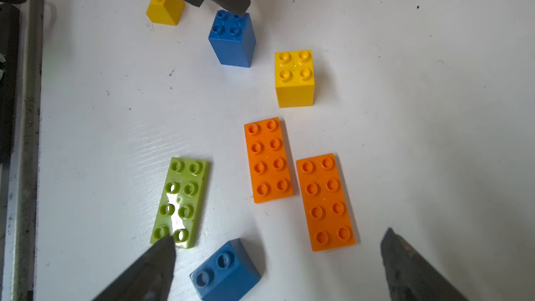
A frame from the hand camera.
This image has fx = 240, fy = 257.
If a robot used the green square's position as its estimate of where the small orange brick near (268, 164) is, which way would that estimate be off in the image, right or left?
left

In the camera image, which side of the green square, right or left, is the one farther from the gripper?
left

